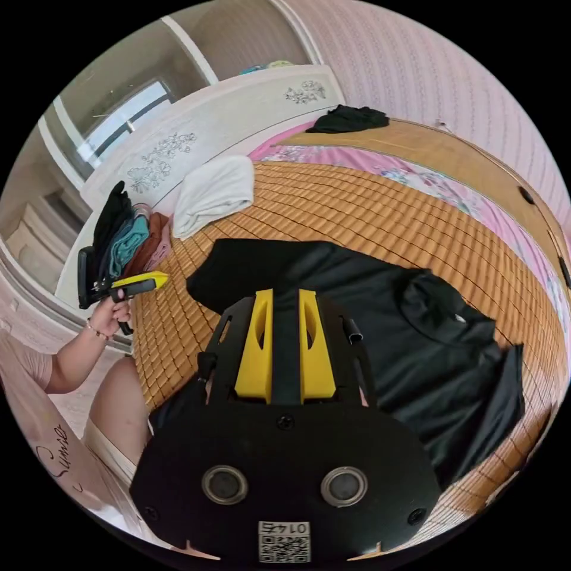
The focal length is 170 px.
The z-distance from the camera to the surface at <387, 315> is 20.8 cm.
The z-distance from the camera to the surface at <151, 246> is 45.7 cm.
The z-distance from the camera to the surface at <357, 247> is 27.4 cm.
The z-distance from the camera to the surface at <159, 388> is 26.7 cm.
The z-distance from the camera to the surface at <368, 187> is 34.2 cm.
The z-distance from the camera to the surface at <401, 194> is 30.2 cm.
